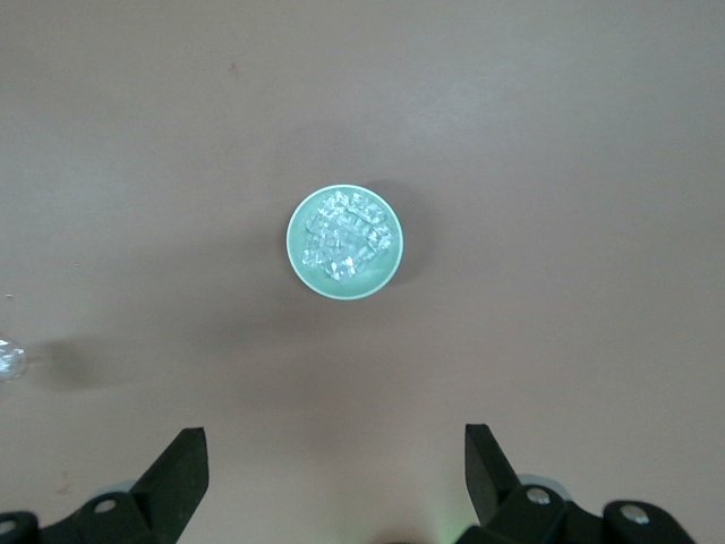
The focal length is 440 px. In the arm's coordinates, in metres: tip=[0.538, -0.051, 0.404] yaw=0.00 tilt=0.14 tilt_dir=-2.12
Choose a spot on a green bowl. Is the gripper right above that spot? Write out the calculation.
Green bowl: pixel (378, 272)
Where the gripper would land: (375, 250)
Offset right in the picture ≈ 0.004 m
Offset up in the picture ≈ -0.025 m
Picture right, in the arm's axes = (cos(yaw), sin(yaw)) = (cos(0.00), sin(0.00)) = (1.000, 0.000)
Picture up, in the arm's axes = (-sin(yaw), cos(yaw)) = (0.000, 1.000)
Move = offset right × picture right + offset up × picture up = 0.004 × (1.000, 0.000) + (-0.025) × (0.000, 1.000) = (0.004, -0.025) m
New position = tip + move = (0.538, -0.051) + (0.004, -0.025) = (0.542, -0.076) m
Length of the move = √(0.004² + (-0.025)²) = 0.025 m
Lined up (within 0.02 m)? 0.025 ≥ 0.02, so no
